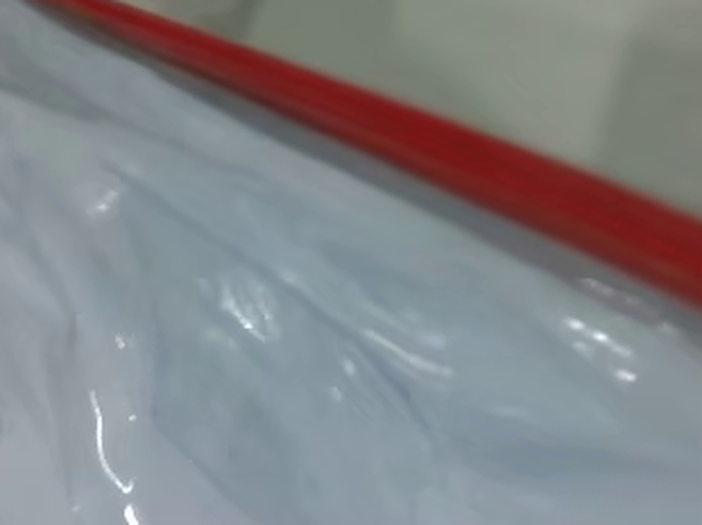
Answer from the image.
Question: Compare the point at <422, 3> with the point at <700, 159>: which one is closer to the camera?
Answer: point at <700, 159>

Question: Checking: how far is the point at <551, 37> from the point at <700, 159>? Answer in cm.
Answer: 4.0

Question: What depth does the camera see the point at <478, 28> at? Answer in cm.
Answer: 26.8

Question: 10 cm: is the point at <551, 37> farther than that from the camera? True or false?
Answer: true

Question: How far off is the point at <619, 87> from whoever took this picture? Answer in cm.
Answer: 24.5

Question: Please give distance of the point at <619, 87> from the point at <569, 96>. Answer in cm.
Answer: 1.0

